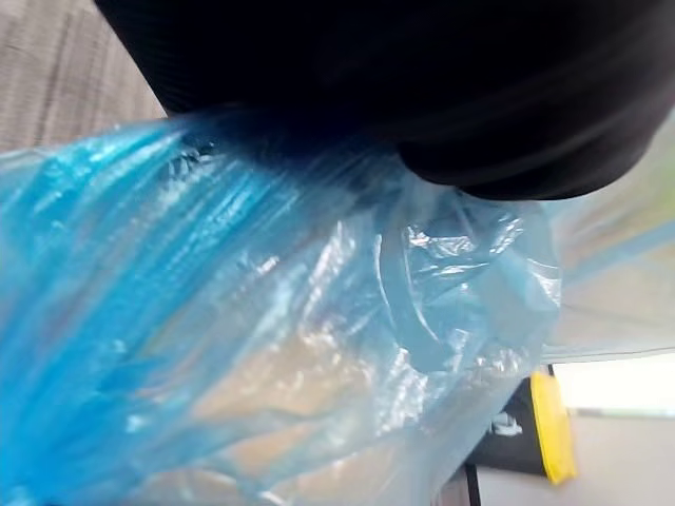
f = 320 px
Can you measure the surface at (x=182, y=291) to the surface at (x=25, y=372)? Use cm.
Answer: 4
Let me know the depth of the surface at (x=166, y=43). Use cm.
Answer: 7
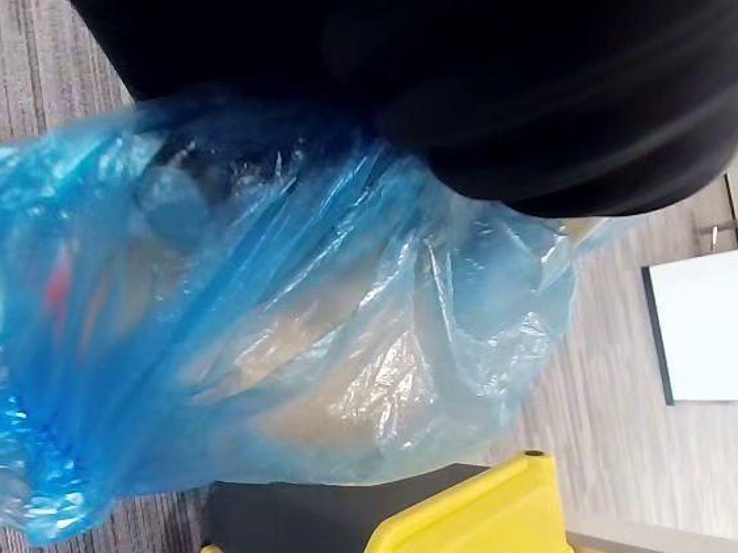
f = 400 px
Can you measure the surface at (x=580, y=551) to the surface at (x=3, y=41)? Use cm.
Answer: 95
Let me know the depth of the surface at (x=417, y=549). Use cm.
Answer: 31
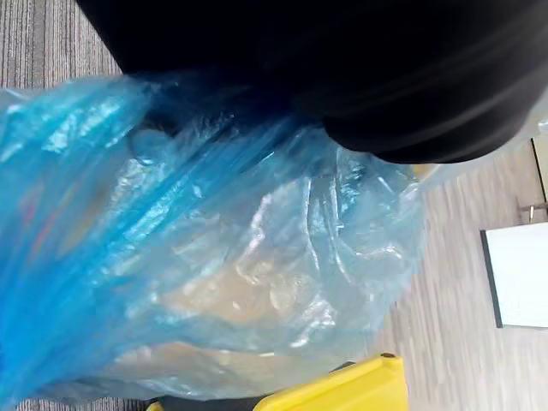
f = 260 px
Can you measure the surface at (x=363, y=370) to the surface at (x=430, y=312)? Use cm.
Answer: 124
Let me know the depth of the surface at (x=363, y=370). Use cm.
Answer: 38
